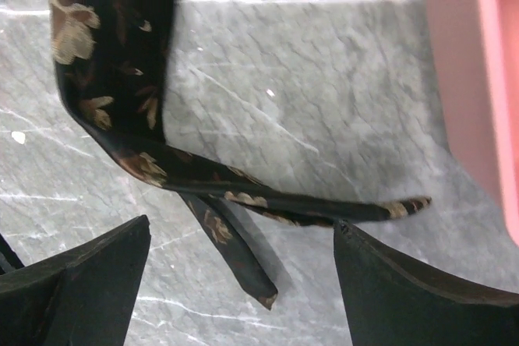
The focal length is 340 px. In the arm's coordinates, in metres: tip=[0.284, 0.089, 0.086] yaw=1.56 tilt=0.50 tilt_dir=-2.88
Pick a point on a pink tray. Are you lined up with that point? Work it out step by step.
Pink tray: at (492, 113)
Where the gripper would land: (261, 168)
Offset right in the picture ≈ 0.089 m
Offset up in the picture ≈ 0.053 m
Picture right, in the arm's axes = (cos(yaw), sin(yaw)) = (cos(1.56), sin(1.56)) = (0.011, 1.000)
Picture up, in the arm's axes = (-sin(yaw), cos(yaw)) = (-1.000, 0.011)
Move = offset right * picture right + offset up * picture up = 0.089 * (0.011, 1.000) + 0.053 * (-1.000, 0.011) = (-0.052, 0.090) m
Target = tip + move = (0.284, 0.089) + (-0.052, 0.090) = (0.232, 0.179) m
Distance to move = sqrt((-0.052)^2 + 0.090^2) = 0.104 m
Lined up (within 0.02 m)? 0.104 >= 0.02, so no
